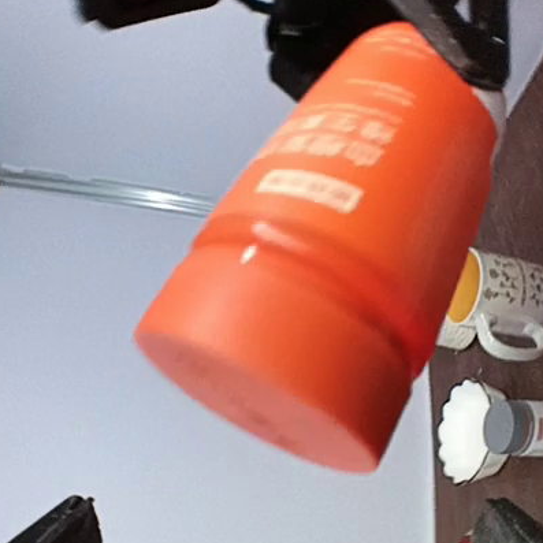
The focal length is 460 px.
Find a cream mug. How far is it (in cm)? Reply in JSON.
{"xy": [506, 296], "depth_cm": 45.5}
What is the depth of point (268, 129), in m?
0.790
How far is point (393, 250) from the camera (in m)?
0.073
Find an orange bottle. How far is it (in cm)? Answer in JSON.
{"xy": [296, 320], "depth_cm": 6.8}
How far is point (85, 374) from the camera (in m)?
0.705
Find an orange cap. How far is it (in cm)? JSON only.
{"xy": [257, 339], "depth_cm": 6.7}
